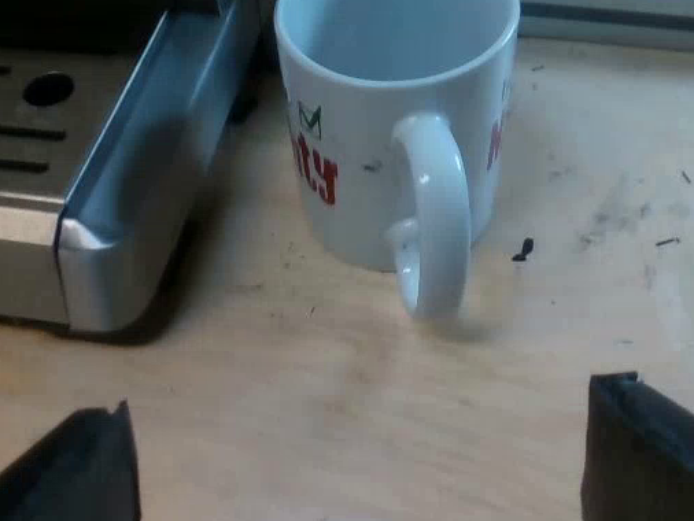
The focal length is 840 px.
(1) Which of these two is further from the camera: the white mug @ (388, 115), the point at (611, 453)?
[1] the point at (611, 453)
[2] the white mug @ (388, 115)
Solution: [2] the white mug @ (388, 115)
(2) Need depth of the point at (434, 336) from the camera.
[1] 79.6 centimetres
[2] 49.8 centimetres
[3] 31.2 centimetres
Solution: [3] 31.2 centimetres
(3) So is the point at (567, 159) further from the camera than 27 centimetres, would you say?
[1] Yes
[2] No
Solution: [1] Yes
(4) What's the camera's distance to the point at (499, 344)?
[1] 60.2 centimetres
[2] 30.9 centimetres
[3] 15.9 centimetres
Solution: [2] 30.9 centimetres
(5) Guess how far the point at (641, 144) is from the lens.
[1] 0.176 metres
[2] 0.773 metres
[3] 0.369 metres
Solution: [3] 0.369 metres
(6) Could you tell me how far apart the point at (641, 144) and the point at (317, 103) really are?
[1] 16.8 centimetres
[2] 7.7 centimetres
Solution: [1] 16.8 centimetres
